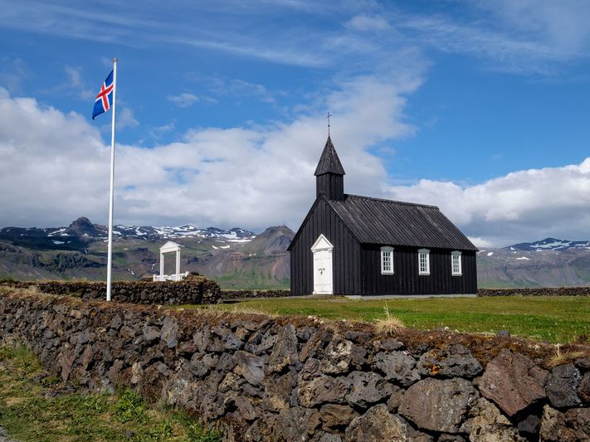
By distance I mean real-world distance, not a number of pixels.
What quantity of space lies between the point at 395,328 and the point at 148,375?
21.4 feet

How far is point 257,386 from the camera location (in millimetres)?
8726

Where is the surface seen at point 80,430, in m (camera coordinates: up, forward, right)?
(-3.94, 10.20, -4.03)

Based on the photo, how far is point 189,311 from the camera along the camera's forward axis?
36.8 feet

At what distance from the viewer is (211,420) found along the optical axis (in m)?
9.48

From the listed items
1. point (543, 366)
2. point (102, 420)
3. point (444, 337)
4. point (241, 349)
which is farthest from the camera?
point (102, 420)

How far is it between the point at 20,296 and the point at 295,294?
82.7 ft

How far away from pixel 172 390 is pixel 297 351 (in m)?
3.79

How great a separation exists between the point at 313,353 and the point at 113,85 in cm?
1781

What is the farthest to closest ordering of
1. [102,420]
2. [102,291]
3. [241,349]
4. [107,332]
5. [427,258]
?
[427,258] > [102,291] > [107,332] > [102,420] > [241,349]

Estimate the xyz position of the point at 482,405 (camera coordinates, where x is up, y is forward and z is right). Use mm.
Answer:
(-1948, 5753, 1982)

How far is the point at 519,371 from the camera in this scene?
5.51 meters

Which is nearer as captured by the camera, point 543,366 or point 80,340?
point 543,366

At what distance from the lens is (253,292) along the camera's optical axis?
4469 cm

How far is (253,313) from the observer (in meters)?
9.65

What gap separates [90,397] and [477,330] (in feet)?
28.7

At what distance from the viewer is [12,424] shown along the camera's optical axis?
1072 cm

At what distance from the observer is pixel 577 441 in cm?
497

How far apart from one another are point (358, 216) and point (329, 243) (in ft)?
10.6

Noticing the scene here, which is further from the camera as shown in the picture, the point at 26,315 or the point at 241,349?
the point at 26,315

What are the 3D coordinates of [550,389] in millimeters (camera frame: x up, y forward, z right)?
(-1601, 5171, 2428)

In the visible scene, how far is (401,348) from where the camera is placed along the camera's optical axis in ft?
21.7

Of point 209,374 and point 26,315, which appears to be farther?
point 26,315
